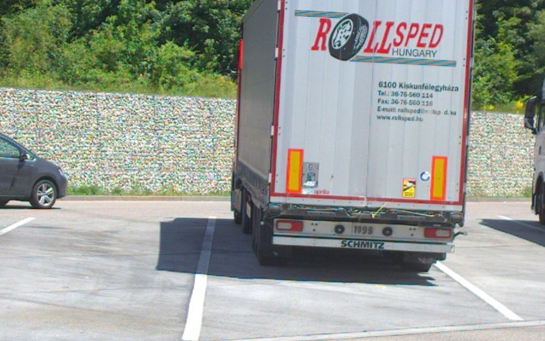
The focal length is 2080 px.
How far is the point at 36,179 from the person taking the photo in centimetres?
4408

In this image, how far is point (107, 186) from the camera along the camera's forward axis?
2025 inches

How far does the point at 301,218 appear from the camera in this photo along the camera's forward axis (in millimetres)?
28625

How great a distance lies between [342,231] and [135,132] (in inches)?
1065

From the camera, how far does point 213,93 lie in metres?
55.8

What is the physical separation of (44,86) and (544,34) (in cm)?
2444

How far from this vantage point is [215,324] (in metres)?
20.6

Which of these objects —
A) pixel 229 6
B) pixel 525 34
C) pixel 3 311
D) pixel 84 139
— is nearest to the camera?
pixel 3 311

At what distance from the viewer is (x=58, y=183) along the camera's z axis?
146 feet

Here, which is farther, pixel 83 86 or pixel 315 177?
pixel 83 86

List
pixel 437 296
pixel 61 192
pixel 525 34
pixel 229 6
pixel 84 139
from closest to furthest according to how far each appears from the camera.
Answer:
pixel 437 296 < pixel 61 192 < pixel 84 139 < pixel 229 6 < pixel 525 34

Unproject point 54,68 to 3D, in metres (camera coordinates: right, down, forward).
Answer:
(-5.64, -2.61, 53.86)

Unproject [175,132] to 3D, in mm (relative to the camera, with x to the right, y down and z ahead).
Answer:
(-2565, -993, 54584)

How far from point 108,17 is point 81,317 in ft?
121

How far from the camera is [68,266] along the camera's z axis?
27252 millimetres

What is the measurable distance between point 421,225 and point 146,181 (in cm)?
2544

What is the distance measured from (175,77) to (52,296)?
35743 millimetres

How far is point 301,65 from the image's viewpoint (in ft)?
95.6

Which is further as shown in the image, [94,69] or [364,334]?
[94,69]

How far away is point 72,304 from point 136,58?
3563cm

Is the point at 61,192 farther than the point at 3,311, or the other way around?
the point at 61,192

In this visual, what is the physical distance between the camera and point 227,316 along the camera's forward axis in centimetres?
2150

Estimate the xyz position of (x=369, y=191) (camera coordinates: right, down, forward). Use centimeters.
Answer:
(126, 27, 2693)
